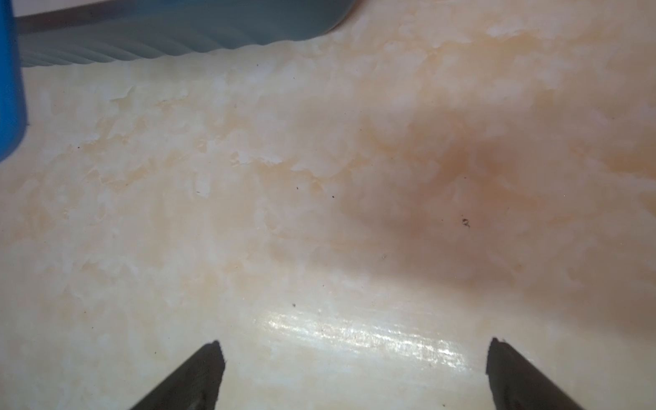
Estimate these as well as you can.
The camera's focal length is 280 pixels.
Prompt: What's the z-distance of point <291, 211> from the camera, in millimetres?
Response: 182 mm

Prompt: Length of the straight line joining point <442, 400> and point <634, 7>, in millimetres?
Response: 207 mm

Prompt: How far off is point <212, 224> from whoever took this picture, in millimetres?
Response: 204 mm

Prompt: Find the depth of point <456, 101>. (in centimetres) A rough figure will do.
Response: 15 cm

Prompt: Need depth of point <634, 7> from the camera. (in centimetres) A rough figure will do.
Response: 12 cm

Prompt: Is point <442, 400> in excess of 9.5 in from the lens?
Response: nope

